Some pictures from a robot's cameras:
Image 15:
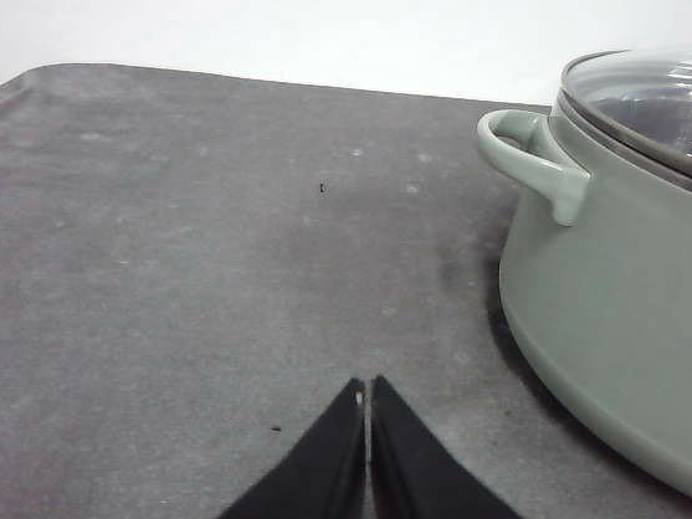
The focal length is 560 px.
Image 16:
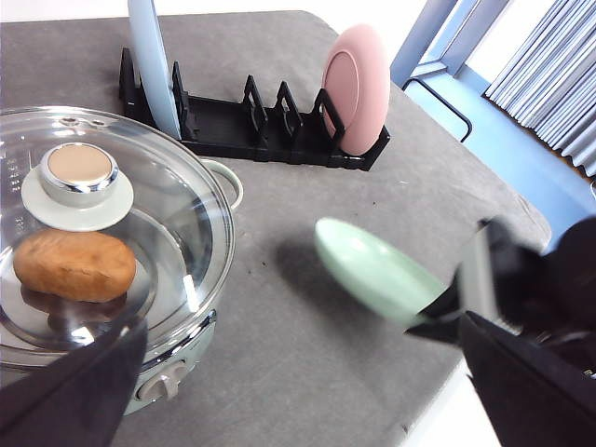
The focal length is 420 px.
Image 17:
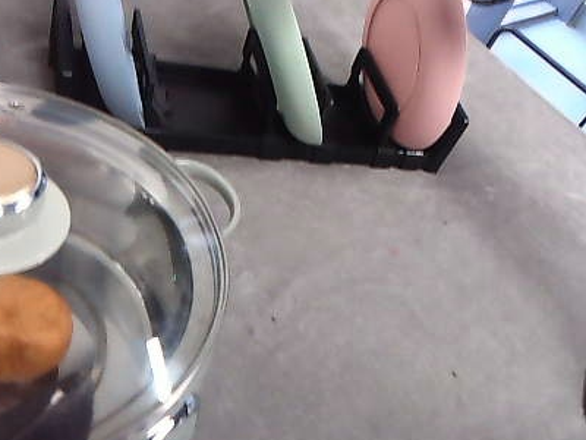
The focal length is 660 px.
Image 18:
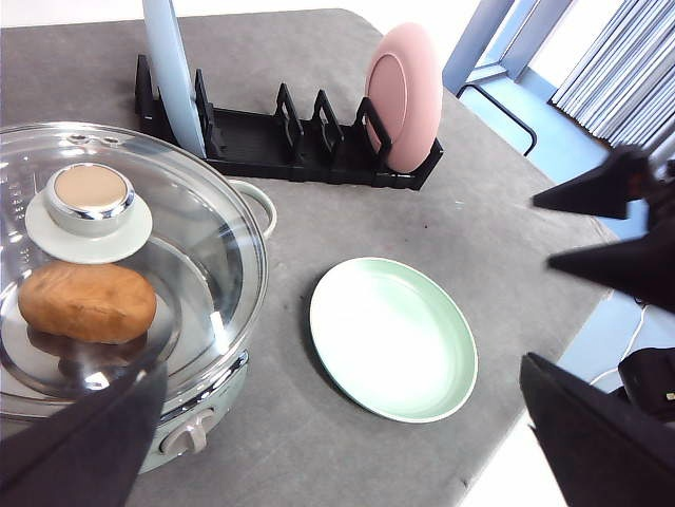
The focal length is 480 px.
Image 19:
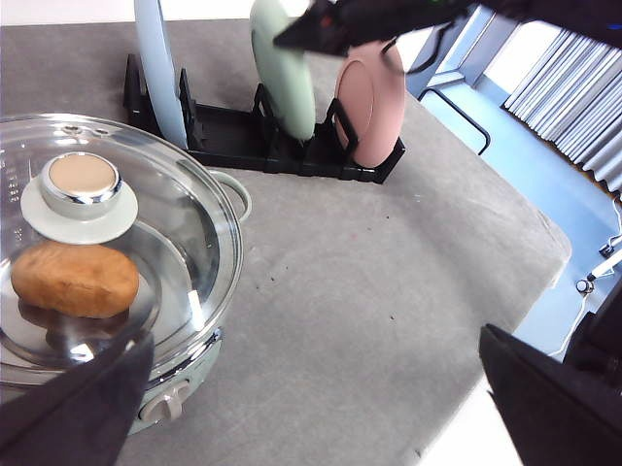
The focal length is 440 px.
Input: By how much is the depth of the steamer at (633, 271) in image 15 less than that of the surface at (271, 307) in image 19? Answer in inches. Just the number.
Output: 12.1
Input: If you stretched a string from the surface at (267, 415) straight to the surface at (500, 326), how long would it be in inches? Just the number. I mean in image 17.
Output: 10.4
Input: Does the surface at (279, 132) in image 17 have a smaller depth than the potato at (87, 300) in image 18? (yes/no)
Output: No
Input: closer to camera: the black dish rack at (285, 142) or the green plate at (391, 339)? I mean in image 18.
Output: green plate
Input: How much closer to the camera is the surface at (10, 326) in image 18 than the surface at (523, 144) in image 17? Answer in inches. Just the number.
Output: 20.0
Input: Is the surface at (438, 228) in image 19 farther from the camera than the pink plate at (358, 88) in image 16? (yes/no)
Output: Yes
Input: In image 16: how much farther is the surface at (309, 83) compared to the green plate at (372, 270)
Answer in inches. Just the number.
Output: 15.0
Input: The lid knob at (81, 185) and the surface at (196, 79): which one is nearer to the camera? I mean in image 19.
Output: lid knob at (81, 185)
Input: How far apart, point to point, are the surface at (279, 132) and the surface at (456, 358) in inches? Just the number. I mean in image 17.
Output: 11.1
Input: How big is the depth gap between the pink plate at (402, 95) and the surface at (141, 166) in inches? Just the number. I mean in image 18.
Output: 8.9
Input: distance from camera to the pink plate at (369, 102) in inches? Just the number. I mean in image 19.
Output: 25.0
